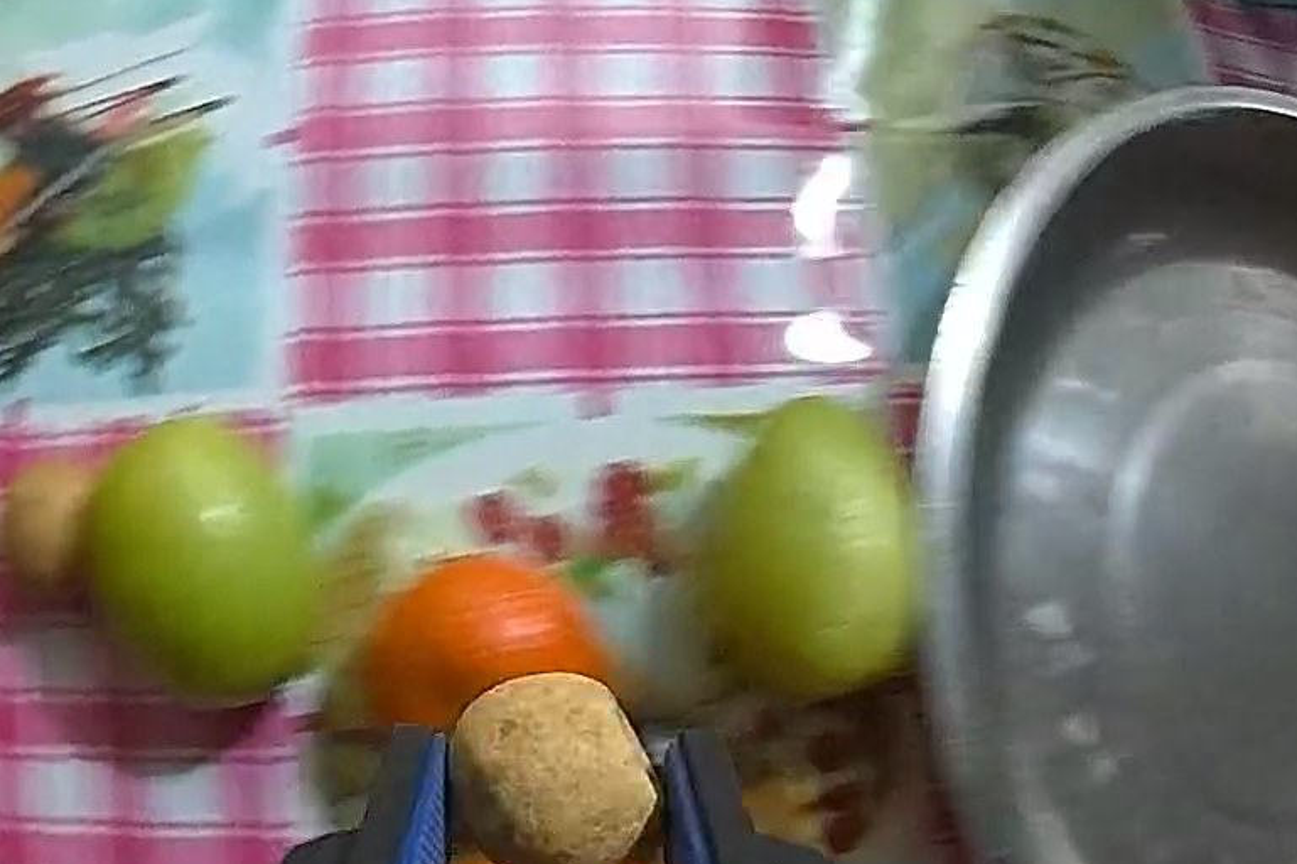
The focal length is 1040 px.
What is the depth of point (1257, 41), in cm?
23.8
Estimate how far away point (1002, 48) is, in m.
0.229
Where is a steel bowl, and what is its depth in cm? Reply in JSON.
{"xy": [1243, 410], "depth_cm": 21.2}
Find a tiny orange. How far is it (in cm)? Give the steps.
Position in the image: (474, 623)
Endpoints: (359, 671), (582, 606)
Size in pixels = sqrt((582 - 359)**2 + (671 - 606)**2) = 232 px
Real size ~ 3.9 cm
Distance from the camera = focal length * real size / size in pixels = 1040 * 3.9 / 232 = 17.5 cm
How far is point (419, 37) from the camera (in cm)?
22.2
